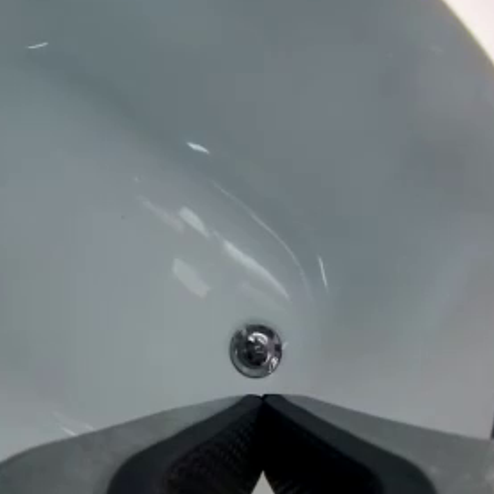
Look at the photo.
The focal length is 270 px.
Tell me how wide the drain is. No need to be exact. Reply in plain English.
Something like 0.07m.

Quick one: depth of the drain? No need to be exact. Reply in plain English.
The depth is 0.33m.

